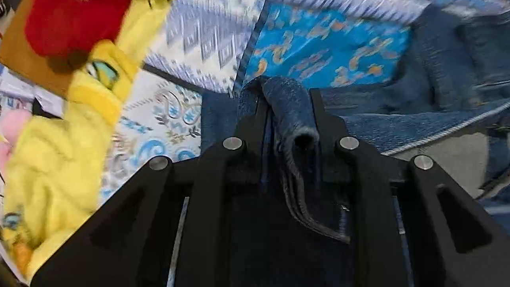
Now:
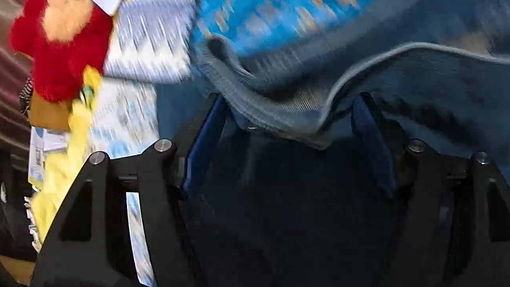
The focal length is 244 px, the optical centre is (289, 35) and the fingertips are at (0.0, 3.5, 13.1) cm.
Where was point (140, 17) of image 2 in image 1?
[197, 21]
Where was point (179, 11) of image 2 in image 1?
[238, 30]
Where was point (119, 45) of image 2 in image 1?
[166, 39]
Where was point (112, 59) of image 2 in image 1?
[155, 50]
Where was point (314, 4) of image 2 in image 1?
[351, 66]
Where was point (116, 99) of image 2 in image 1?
[154, 95]
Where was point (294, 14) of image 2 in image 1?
[335, 69]
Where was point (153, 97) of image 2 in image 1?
[197, 105]
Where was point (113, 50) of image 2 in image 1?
[154, 39]
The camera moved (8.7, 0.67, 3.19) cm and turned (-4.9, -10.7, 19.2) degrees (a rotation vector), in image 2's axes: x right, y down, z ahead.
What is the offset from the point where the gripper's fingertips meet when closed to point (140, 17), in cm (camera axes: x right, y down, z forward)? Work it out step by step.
Same point in image 1: (197, 21)
Lens distortion: too large to triangulate
Estimated depth ≈ 19.2 cm
Right of the camera ≈ -13.6 cm
Down from the camera ≈ -1.7 cm
Offset = (right, down, depth) − fingertips = (-13.6, -1.7, 19.2) − (0.0, 3.5, 13.1) = (-13.6, -5.2, 6.1) cm
Would the fingertips close on that exact spot? no
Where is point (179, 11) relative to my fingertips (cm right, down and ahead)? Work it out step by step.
Same point in image 1: (238, 30)
Lens distortion: too large to triangulate
Estimated depth ≈ 19.5 cm
Right of the camera ≈ -9.5 cm
Down from the camera ≈ -2.1 cm
Offset = (right, down, depth) − fingertips = (-9.5, -2.1, 19.5) − (0.0, 3.5, 13.1) = (-9.5, -5.6, 6.4) cm
Would the fingertips close on that exact spot? no
